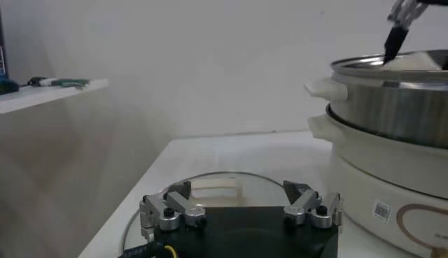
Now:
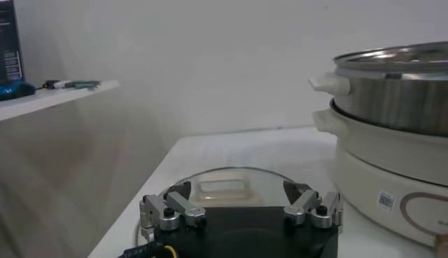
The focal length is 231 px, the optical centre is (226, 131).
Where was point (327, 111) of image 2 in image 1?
[323, 118]
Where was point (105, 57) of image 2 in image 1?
[96, 56]
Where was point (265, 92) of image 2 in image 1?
[260, 96]
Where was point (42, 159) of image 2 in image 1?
[27, 159]
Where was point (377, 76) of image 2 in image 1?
[375, 84]
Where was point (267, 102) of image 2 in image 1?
[261, 106]
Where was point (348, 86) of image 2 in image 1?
[346, 93]
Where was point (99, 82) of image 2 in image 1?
[87, 81]
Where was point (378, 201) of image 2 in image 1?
[374, 211]
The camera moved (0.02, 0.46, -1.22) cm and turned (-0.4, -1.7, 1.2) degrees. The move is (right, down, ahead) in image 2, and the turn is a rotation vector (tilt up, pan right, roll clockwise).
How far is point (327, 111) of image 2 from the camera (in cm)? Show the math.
Same point in image 1: (323, 118)
Lens distortion: small
With the camera's turn undone = (323, 118) rotated by (0.4, 1.7, -1.2) degrees = (331, 114)
Parallax in x = 331 - 327 = 4 px, too small to triangulate
Depth by eye ~ 37.4 cm
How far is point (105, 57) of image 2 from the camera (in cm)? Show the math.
Same point in image 1: (96, 56)
Lens distortion: small
With the camera's turn undone = (96, 56) rotated by (0.4, 1.7, -1.2) degrees = (103, 58)
Parallax in x = 103 - 105 = -2 px, too small to triangulate
Depth by eye ~ 69.4 cm
